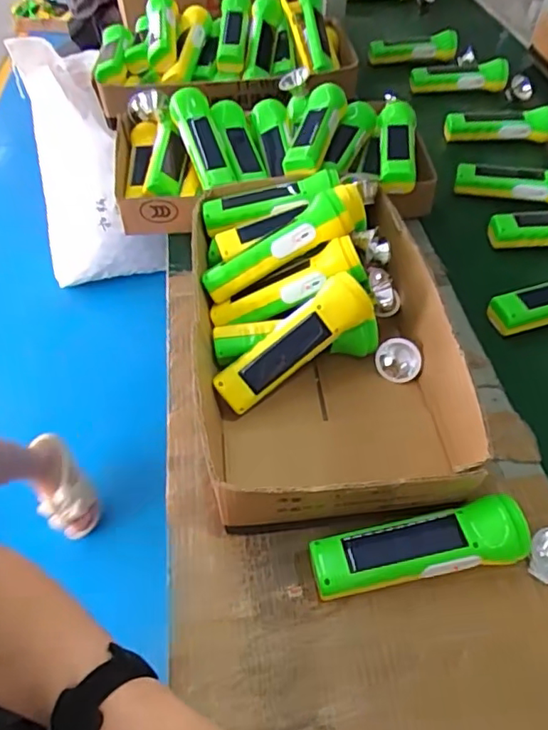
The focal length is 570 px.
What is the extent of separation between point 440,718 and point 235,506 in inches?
7.96

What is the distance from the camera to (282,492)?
1.359 ft

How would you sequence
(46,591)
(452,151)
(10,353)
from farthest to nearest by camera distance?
(10,353) → (452,151) → (46,591)

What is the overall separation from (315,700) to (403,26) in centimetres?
145.7

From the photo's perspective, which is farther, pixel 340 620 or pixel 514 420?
pixel 514 420

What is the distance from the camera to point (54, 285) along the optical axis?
1.716 meters

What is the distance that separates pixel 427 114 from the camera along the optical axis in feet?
3.153

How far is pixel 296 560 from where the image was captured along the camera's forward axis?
45.9cm

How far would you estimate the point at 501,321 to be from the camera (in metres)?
0.620

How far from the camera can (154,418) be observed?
163.6 centimetres

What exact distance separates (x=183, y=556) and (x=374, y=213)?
1.398 feet

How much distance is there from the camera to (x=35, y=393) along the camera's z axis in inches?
71.42

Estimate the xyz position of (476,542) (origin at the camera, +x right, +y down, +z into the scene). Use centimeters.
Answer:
(15.3, 13.4, 42.9)

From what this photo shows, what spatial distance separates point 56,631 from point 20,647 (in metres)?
0.023

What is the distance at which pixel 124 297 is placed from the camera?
1.645 m

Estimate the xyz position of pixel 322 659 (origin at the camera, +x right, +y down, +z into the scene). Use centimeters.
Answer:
(3.5, 21.2, 40.9)

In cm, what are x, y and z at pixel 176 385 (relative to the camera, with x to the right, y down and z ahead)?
(-10.0, 2.1, 58.5)

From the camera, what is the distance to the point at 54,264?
1.664 m

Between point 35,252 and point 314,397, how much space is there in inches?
58.03

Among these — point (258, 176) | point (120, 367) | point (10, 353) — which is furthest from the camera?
point (10, 353)

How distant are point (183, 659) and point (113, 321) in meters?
1.369

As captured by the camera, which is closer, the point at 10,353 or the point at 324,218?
the point at 324,218
